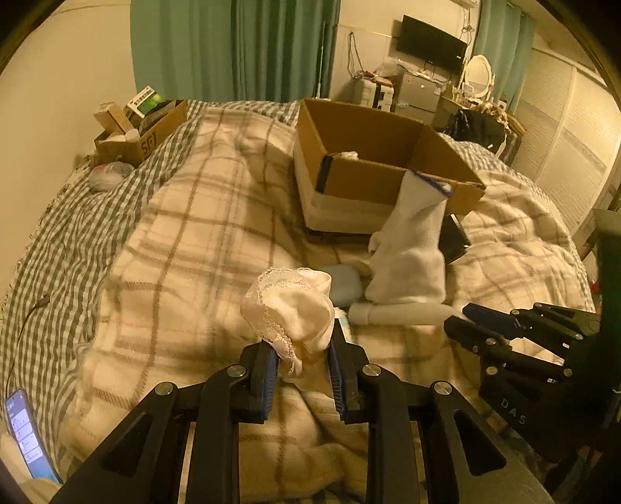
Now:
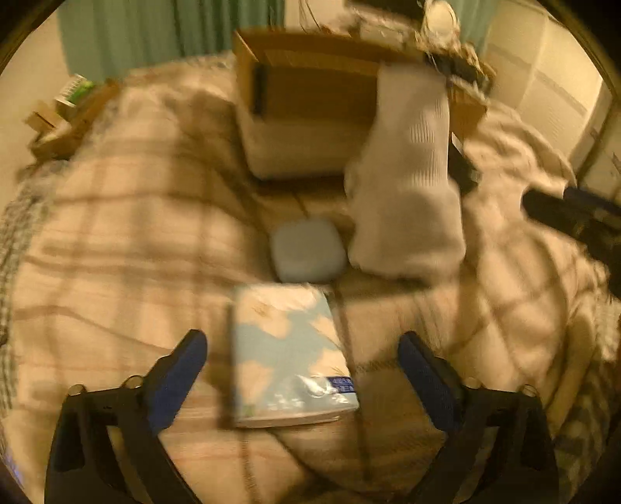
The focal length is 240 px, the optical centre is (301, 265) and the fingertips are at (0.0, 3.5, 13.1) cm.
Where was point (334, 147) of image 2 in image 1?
[367, 218]
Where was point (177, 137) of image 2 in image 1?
[251, 182]
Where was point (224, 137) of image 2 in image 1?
[285, 190]
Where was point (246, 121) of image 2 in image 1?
[308, 188]
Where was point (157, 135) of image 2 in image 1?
[235, 177]
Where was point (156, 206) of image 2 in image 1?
[236, 235]
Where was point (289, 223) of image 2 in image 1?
[326, 265]
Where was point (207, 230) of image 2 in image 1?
[271, 260]
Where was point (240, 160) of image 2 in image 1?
[297, 212]
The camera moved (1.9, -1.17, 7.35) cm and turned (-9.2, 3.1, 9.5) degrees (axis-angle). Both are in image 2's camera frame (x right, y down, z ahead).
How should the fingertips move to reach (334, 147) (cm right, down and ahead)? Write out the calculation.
In image 1: (367, 218)
Lens distortion: too large to triangulate
Estimated depth ~ 15.0 cm
Right of the camera ~ 2.3 cm
Down from the camera ~ -8.2 cm
Offset = (right, down, depth) - fingertips = (2.3, -8.2, 15.0) - (0.0, 3.5, 13.1) = (2.3, -11.7, 1.9) cm
Between the fingers? no
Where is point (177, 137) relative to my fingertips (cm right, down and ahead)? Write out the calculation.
In image 1: (251, 182)
Lens distortion: too large to triangulate
Estimated depth ~ 16.9 cm
Right of the camera ~ -10.9 cm
Down from the camera ~ -11.4 cm
Offset = (right, down, depth) - fingertips = (-10.9, -11.4, 16.9) - (0.0, 3.5, 13.1) = (-10.9, -14.9, 3.8) cm
Between the fingers? no
